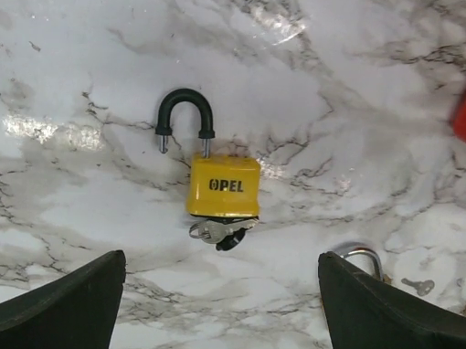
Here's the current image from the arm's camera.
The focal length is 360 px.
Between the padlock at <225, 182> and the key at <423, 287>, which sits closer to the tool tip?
The padlock

